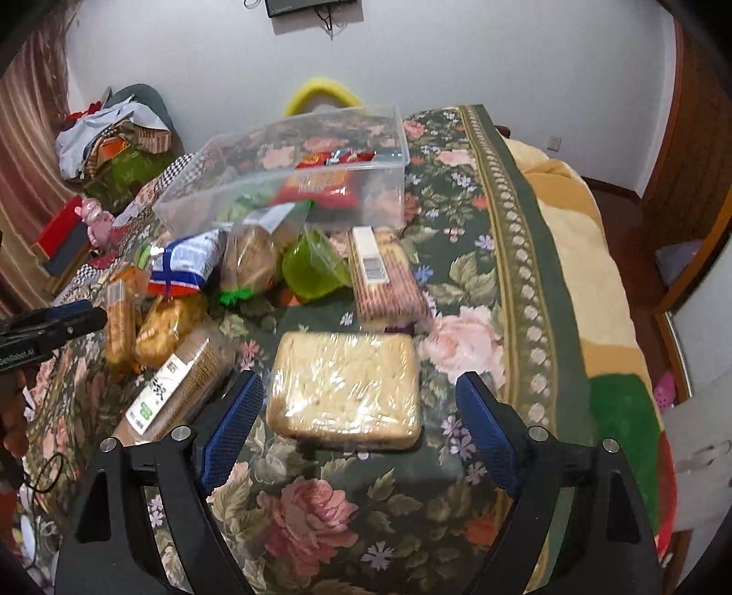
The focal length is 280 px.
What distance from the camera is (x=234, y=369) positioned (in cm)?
17.8

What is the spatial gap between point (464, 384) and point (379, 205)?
159 mm

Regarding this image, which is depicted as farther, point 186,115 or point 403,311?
point 186,115

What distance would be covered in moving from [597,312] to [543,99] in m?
1.47

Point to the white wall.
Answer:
(458,55)

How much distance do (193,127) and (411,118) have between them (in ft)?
4.61

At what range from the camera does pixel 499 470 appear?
65mm

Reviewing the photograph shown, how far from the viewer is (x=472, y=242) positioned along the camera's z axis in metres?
0.22

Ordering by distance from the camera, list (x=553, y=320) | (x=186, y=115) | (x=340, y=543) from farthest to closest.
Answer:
(x=186, y=115)
(x=553, y=320)
(x=340, y=543)

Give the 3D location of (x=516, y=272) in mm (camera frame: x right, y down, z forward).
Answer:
(120, -24, 189)

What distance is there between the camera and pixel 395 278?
17.9 centimetres

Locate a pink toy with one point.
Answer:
(94, 219)

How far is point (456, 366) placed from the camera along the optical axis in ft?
0.52

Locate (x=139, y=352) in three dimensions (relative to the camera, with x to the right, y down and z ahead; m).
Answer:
(-0.167, 0.037, 0.167)

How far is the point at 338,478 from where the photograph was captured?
129 mm

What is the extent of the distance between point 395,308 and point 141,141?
1.62 m

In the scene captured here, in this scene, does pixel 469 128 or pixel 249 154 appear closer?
pixel 249 154

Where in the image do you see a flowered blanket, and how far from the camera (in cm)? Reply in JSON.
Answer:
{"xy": [347, 516], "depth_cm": 11.2}

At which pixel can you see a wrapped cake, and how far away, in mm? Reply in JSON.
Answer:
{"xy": [346, 385], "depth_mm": 129}

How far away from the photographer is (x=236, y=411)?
0.08 metres

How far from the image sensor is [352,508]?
0.382ft
